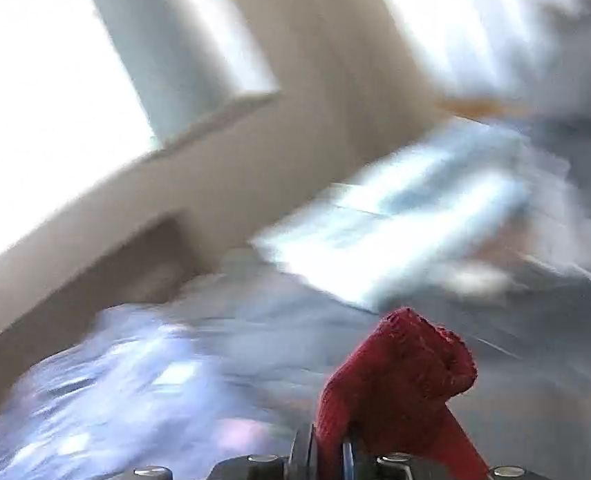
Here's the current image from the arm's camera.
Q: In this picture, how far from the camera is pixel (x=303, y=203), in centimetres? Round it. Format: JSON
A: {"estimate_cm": 188}
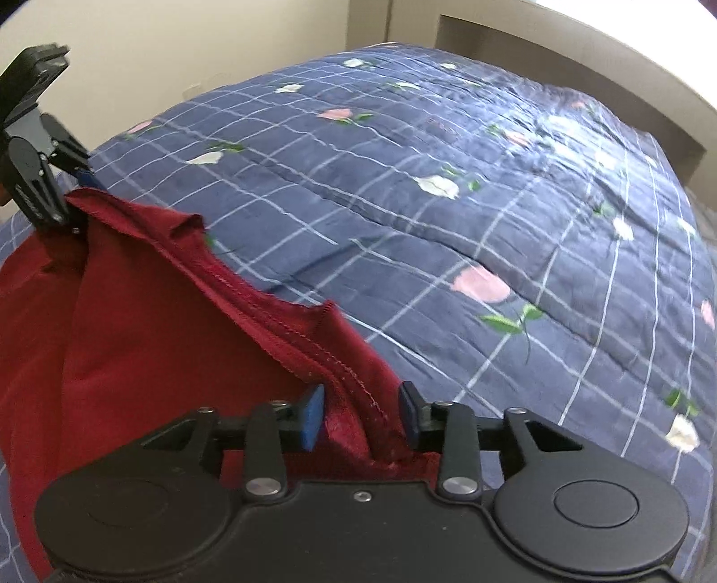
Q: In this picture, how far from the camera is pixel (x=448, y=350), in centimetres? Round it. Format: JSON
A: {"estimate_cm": 22}
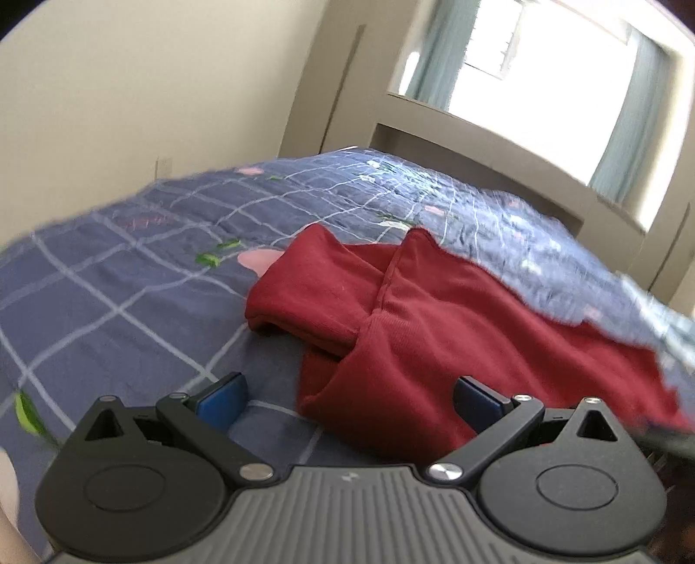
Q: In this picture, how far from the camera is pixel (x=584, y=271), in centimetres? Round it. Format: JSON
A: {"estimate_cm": 67}
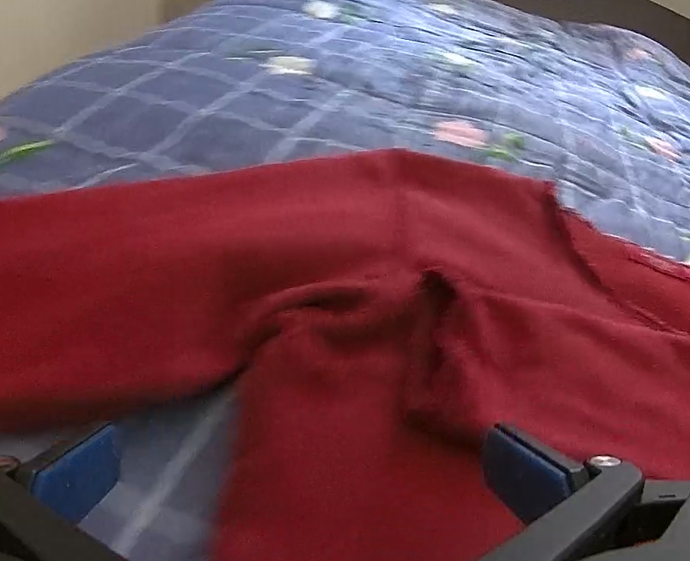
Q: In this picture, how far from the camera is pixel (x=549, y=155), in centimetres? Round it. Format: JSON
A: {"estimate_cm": 44}
